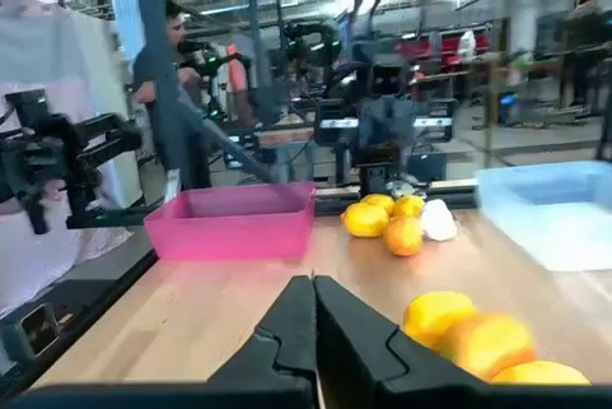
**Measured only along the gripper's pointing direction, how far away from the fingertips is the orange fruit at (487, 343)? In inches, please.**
approx. 5.8 inches

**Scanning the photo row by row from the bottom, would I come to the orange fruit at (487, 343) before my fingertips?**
yes

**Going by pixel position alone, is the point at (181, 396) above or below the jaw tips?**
below

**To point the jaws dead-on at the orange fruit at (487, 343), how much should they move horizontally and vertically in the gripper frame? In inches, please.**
right: 5.7 inches / down: 4.8 inches

